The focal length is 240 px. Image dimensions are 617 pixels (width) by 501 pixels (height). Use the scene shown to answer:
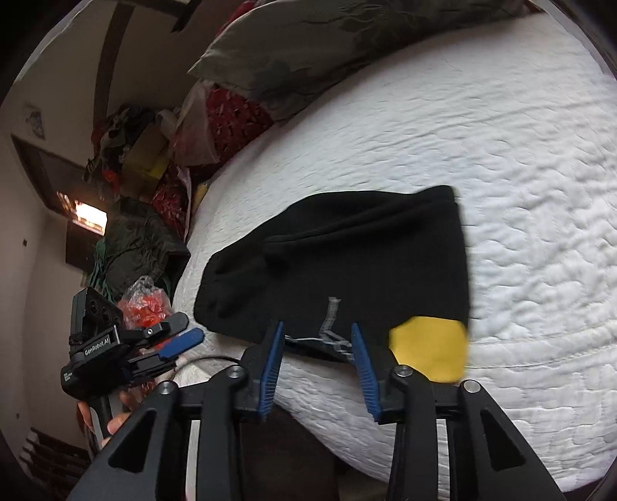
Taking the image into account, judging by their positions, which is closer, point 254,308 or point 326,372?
point 326,372

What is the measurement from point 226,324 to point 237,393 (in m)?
0.231

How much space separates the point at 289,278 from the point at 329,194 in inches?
3.52

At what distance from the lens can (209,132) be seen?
60.2 cm

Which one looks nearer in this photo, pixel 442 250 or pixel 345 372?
pixel 442 250

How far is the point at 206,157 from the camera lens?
674mm

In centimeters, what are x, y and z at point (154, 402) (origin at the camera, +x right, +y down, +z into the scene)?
(-5.2, 4.5, 5.4)

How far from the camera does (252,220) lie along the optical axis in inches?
14.24

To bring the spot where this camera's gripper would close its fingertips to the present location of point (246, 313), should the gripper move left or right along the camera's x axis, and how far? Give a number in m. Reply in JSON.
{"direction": "left", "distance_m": 0.079}

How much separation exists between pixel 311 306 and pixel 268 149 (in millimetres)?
373

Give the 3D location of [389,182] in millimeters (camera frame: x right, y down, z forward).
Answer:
(66, -72, 191)

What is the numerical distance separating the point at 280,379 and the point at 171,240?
0.607 m

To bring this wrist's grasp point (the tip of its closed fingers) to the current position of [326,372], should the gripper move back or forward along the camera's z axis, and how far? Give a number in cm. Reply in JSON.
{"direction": "forward", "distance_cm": 5.6}

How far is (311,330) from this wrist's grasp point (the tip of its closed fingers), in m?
0.060

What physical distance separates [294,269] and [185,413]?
172mm

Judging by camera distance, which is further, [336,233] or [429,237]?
[336,233]

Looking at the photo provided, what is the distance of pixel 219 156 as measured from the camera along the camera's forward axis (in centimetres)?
68.2

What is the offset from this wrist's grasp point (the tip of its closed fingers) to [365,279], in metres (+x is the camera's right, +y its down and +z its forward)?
(0.037, -0.026, 0.043)

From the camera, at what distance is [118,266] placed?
0.583 metres

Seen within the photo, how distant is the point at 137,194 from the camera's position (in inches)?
33.88

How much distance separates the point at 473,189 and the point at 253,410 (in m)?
0.181

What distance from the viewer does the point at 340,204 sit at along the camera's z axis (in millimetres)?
203

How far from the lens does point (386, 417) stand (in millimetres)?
62

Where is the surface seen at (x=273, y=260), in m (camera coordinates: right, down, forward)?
(-0.040, -0.004, 0.237)

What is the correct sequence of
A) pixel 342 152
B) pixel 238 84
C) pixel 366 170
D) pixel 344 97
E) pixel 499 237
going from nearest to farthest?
pixel 499 237, pixel 366 170, pixel 342 152, pixel 344 97, pixel 238 84

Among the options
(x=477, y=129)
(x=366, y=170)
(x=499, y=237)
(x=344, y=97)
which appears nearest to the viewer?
(x=499, y=237)

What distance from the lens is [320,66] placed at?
328 millimetres
